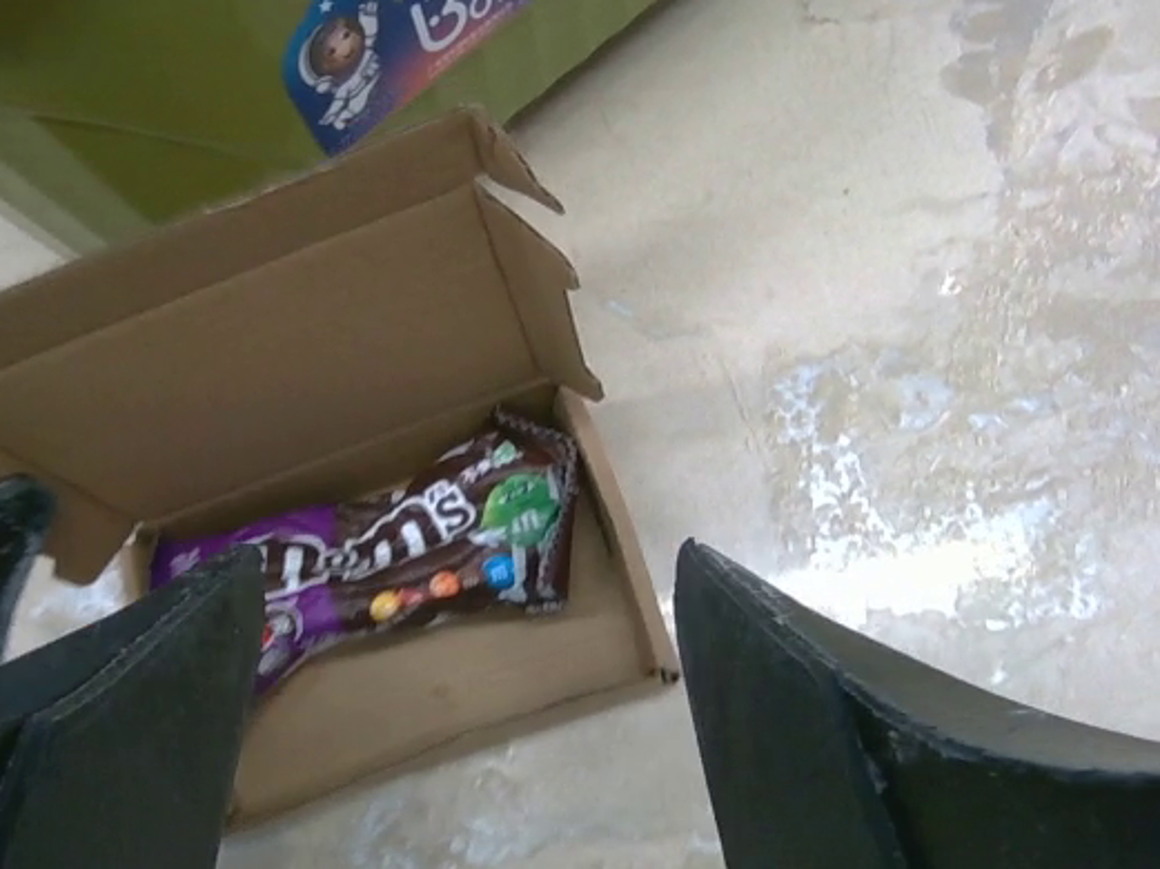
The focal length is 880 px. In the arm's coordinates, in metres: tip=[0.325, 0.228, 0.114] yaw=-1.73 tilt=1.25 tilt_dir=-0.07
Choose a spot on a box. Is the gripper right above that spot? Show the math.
Box: pixel (295, 344)
Where the gripper would land: (557, 649)
Error right in the image ≈ -0.041 m
Error up in the image ≈ 0.053 m
Image right, in the arm's axes = (cos(yaw), sin(yaw)) = (cos(-1.73), sin(-1.73)) = (-0.159, -0.987)
Image up, in the arm's axes = (-sin(yaw), cos(yaw)) = (0.987, -0.159)
Move = error right · image right + error up · image up = -0.041 · (-0.159, -0.987) + 0.053 · (0.987, -0.159) = (0.059, 0.032) m
New position = tip + move = (0.325, 0.228) + (0.059, 0.032) = (0.384, 0.260) m
Distance to move = √(0.059² + 0.032²) = 0.067 m
Lined up (within 0.02 m)? 0.067 ≥ 0.02, so no
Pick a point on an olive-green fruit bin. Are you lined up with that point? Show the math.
Olive-green fruit bin: pixel (72, 61)
Where the gripper would land: (557, 649)
Error right in the image ≈ -0.066 m
Error up in the image ≈ 0.090 m
Image right, in the arm's axes = (cos(yaw), sin(yaw)) = (cos(-1.73), sin(-1.73)) = (-0.159, -0.987)
Image up, in the arm's axes = (-sin(yaw), cos(yaw)) = (0.987, -0.159)
Move = error right · image right + error up · image up = -0.066 · (-0.159, -0.987) + 0.090 · (0.987, -0.159) = (0.099, 0.051) m
New position = tip + move = (0.325, 0.228) + (0.099, 0.051) = (0.424, 0.279) m
Distance to move = √(0.099² + 0.051²) = 0.111 m
Lined up (within 0.02 m)? 0.111 ≥ 0.02, so no
